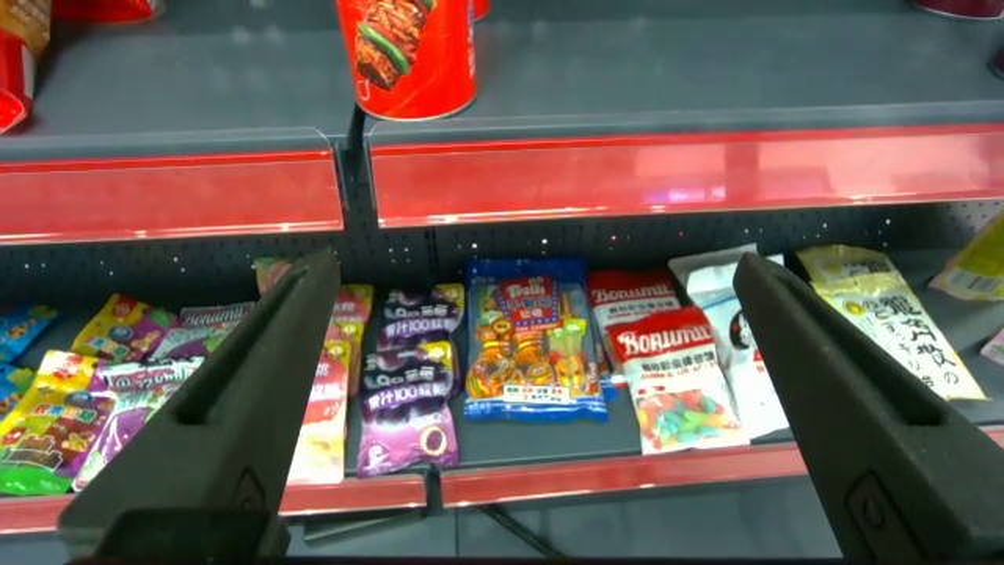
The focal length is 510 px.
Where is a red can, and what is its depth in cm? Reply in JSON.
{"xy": [410, 36], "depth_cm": 22.5}
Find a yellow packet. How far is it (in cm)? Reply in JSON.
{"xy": [873, 298], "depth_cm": 67.3}
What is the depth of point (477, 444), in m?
0.561
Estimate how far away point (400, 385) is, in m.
0.596
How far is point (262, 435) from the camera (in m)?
0.088
